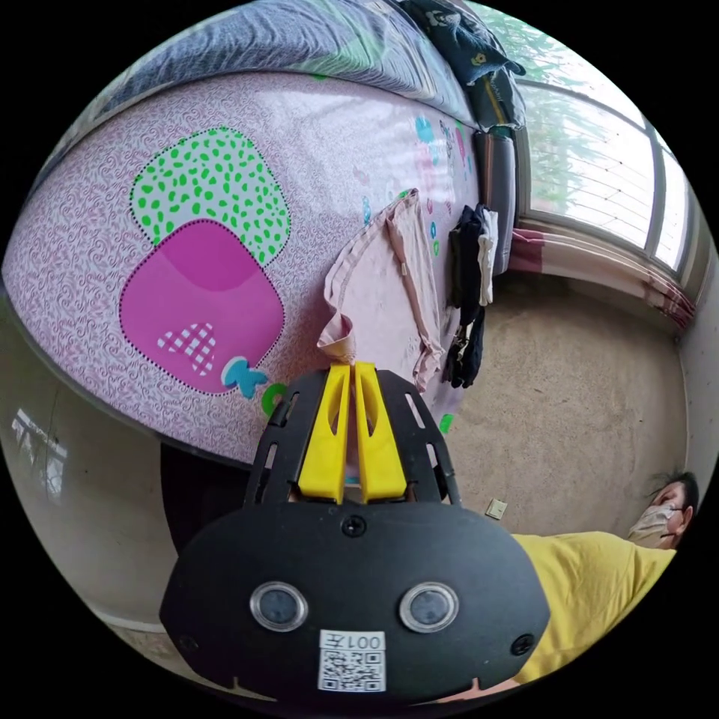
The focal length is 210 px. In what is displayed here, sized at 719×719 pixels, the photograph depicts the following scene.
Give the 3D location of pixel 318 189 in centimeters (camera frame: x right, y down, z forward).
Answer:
(-4.7, -19.0, 17.9)

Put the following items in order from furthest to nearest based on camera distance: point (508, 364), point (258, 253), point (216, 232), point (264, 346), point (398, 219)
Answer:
point (508, 364) → point (398, 219) → point (264, 346) → point (258, 253) → point (216, 232)

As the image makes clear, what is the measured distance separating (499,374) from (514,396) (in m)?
0.176

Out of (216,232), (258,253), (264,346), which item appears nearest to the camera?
(216,232)

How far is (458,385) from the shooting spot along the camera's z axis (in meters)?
1.127

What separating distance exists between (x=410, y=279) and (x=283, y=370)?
0.963ft

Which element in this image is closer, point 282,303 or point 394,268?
point 282,303

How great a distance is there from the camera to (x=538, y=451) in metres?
0.904

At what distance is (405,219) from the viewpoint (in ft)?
1.015

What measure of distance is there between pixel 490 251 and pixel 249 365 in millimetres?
725

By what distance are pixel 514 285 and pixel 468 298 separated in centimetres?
124.8

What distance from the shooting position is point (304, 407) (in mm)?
90

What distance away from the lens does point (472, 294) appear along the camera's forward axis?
2.237 feet

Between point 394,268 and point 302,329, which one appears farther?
point 394,268

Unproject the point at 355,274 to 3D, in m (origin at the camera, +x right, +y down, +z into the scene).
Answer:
(-0.009, -0.124, 0.273)

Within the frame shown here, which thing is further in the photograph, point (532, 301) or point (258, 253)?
point (532, 301)

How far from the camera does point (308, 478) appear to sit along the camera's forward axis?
0.211 ft

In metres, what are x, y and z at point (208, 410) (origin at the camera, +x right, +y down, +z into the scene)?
(-0.138, 0.040, 0.158)

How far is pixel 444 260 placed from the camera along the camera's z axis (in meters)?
0.569

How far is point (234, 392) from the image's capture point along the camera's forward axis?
0.582 feet

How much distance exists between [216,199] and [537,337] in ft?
5.718

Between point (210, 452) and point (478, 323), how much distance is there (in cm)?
111.0

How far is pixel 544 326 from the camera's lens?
1.198 metres
